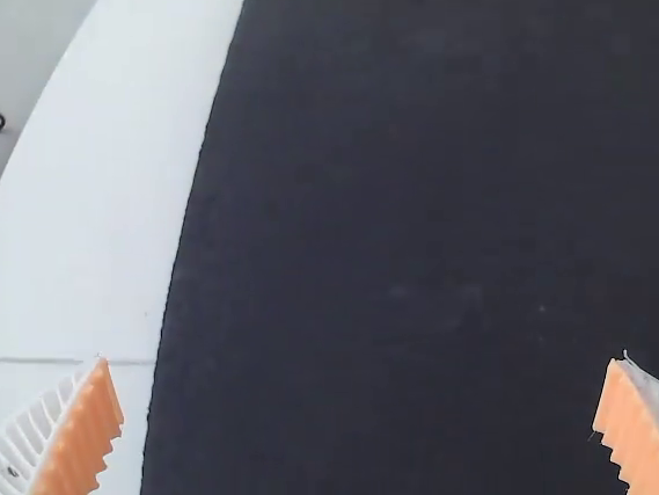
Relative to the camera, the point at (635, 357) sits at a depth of 42.2 cm.
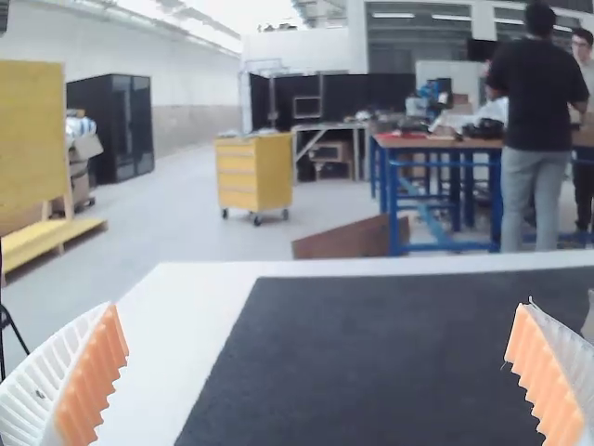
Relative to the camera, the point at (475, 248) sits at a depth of 312.8 cm.
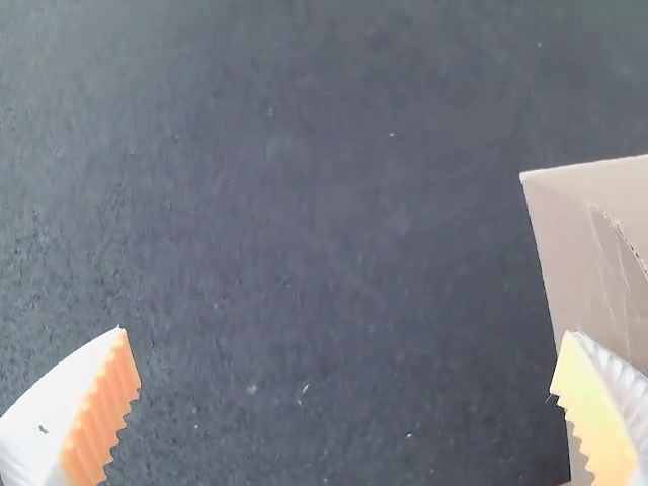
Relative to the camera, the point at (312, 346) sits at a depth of 27.8 cm.
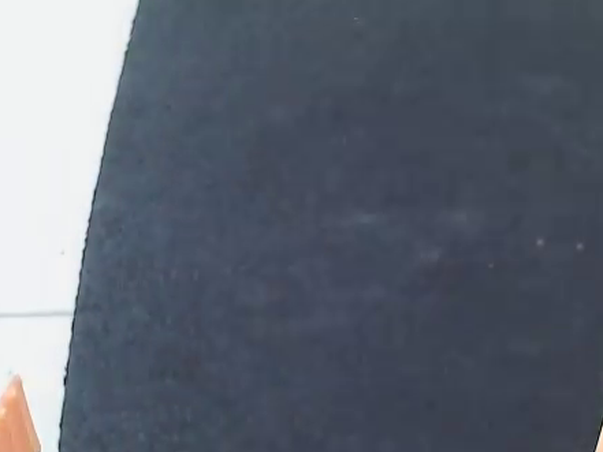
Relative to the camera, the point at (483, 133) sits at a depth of 49.9 cm.
